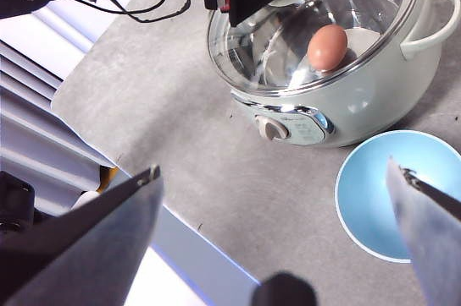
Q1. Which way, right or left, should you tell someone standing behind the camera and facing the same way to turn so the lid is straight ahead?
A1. Right.

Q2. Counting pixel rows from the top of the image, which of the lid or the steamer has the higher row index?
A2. The steamer.

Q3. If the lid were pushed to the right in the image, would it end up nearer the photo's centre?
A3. No.

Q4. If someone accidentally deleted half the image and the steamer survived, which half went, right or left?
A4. Left.

